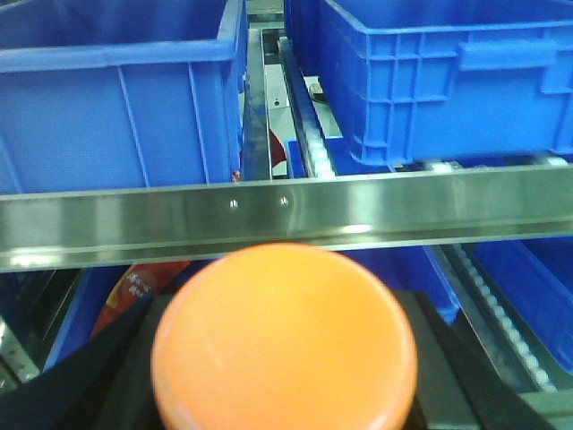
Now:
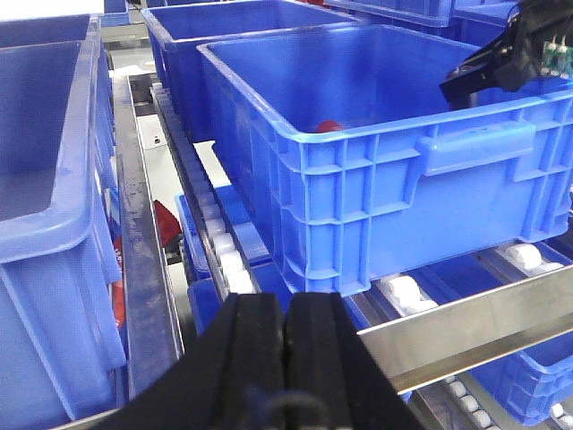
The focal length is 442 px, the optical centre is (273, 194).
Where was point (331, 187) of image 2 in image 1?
[388, 73]
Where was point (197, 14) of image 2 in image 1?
out of view
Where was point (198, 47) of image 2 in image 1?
out of view
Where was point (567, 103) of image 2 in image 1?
out of view
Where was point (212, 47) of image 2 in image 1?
out of view
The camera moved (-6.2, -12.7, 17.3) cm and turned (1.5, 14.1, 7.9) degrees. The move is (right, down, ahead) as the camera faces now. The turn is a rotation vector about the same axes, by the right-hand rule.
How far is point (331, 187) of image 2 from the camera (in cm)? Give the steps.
Match in image 1: (388, 73)
Lens distortion: small
Corrected for the turn = (388, 73) rotated by (-1.5, -14.1, -7.9) degrees = (261, 82)
Disparity in y = 82 - 187 = -105 px
Pixels from centre = 82 - 194 = -112 px
Depth = (focal length * move down - pixels from centre * move ahead) / disparity = (442 * (-12.7) - (-112) * 17.3) / (-105) = (-5613.4 - (-1937.6)) / (-105) = -3675.8 / (-105) = 35.0 cm
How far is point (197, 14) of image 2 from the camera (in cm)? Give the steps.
Match in image 1: out of view, so can't triangulate
Depth by eye ~ 101.3 cm
